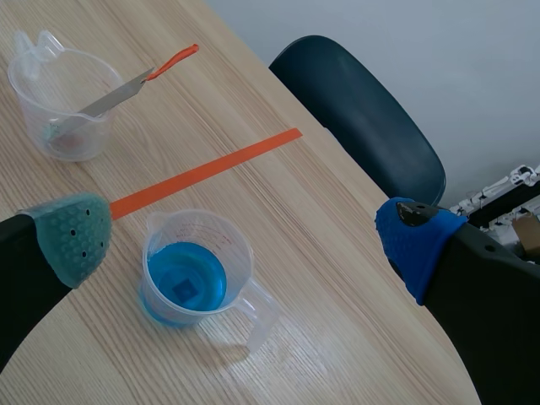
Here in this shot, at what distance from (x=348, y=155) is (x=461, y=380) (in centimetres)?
38.0

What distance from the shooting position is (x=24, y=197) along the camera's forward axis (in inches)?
12.50

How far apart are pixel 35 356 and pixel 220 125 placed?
35.1 cm

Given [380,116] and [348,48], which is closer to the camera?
[380,116]

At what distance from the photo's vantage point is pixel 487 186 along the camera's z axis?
5.331 feet

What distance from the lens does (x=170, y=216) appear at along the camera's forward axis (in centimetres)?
28.4

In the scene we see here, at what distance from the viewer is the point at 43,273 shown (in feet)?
0.269

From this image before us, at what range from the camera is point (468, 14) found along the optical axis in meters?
1.059

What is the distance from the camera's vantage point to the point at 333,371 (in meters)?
0.366

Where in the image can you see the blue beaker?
(190, 273)

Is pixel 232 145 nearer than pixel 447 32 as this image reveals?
Yes

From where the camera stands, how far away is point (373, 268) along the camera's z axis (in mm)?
477

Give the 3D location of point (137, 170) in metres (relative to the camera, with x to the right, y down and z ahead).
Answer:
(-0.163, -0.035, 0.391)

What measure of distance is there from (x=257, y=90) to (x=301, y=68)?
151 millimetres

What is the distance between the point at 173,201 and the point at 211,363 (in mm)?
183

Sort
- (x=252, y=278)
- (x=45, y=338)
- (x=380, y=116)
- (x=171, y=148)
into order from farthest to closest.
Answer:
(x=380, y=116) → (x=171, y=148) → (x=252, y=278) → (x=45, y=338)

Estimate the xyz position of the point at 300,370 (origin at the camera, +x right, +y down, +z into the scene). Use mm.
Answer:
(27, 182, 350)

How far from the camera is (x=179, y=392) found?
290mm
